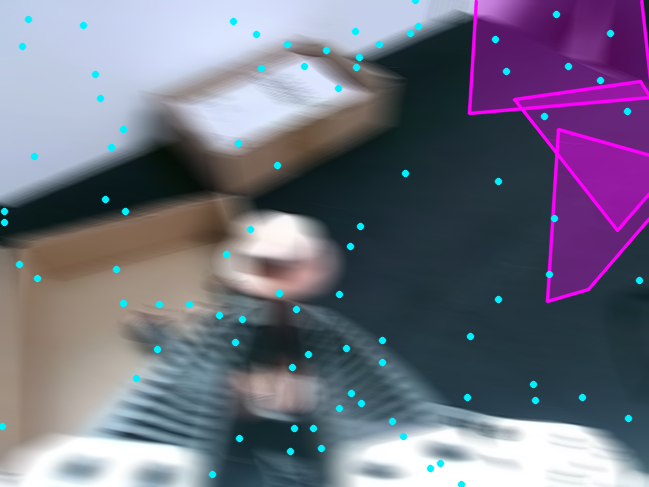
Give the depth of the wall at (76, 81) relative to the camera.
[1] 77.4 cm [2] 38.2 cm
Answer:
[2] 38.2 cm
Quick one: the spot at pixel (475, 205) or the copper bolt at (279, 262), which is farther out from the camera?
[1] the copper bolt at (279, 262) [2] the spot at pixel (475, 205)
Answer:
[2] the spot at pixel (475, 205)
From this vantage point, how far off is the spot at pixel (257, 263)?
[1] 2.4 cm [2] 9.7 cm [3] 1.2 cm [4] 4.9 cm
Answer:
[2] 9.7 cm
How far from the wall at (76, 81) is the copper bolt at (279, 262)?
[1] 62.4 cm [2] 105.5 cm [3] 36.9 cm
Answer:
[3] 36.9 cm
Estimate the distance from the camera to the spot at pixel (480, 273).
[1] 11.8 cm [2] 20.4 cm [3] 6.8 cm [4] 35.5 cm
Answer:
[4] 35.5 cm
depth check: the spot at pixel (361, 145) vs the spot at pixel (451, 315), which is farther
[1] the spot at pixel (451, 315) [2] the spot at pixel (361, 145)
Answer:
[2] the spot at pixel (361, 145)
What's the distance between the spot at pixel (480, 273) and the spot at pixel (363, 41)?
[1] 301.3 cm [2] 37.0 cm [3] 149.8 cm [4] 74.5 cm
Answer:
[2] 37.0 cm
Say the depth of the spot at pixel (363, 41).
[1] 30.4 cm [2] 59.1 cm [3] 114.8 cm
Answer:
[2] 59.1 cm
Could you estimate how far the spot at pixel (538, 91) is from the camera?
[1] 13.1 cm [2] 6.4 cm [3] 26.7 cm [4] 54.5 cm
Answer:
[4] 54.5 cm
